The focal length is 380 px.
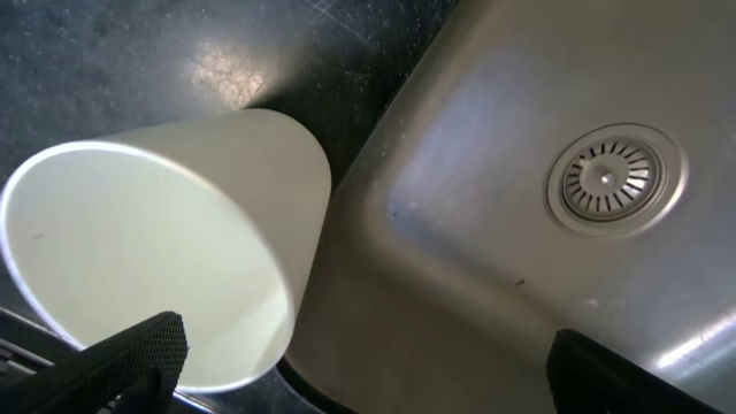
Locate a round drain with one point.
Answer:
(605, 178)

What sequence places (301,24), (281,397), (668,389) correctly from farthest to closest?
(281,397) > (301,24) > (668,389)

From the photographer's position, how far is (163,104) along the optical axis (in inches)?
6.63

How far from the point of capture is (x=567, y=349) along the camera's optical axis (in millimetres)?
90

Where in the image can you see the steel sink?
(519,286)

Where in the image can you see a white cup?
[173,240]

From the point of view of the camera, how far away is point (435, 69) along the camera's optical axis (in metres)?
0.150

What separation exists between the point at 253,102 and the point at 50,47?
0.093 m

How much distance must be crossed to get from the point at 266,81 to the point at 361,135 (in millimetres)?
46

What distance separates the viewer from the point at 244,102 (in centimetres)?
16.3

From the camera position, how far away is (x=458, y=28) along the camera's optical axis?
0.142 metres

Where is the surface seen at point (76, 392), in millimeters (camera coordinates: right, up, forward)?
(-48, -30, 62)

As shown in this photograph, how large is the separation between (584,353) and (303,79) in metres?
0.135

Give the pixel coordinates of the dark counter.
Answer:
(150, 46)

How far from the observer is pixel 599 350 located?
8.1 cm

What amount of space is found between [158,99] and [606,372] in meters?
0.188

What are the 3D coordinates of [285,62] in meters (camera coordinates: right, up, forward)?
(-0.033, 0.061, 0.154)

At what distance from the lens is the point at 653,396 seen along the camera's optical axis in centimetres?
6.5

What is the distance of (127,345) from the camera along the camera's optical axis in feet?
0.247

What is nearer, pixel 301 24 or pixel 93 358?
pixel 93 358

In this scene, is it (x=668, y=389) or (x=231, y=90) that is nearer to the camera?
(x=668, y=389)
